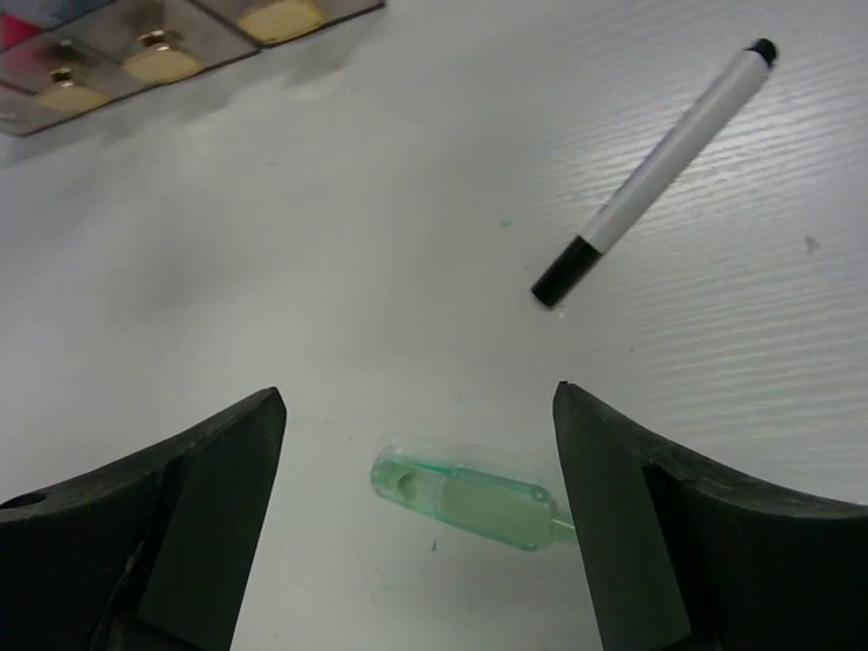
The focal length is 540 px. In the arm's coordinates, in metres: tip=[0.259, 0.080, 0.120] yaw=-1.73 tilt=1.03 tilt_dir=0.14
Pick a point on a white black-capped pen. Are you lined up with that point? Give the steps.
White black-capped pen: at (746, 75)
Spot straight below the gripper: (522, 388)
Error right in the image ≈ 0.092 m
Error up in the image ≈ 0.115 m
Image right, in the arm's axes = (cos(yaw), sin(yaw)) = (cos(-1.73), sin(-1.73)) = (-0.159, -0.987)
Image up, in the arm's axes = (-sin(yaw), cos(yaw)) = (0.987, -0.159)
Move = error right × image right + error up × image up = 0.092 × (-0.159, -0.987) + 0.115 × (0.987, -0.159) = (0.099, -0.109) m
New position = tip + move = (0.259, 0.080) + (0.099, -0.109) = (0.358, -0.029) m
Length of the move = √(0.099² + (-0.109)²) = 0.147 m
Lined up (within 0.02 m)? 0.147 ≥ 0.02, so no
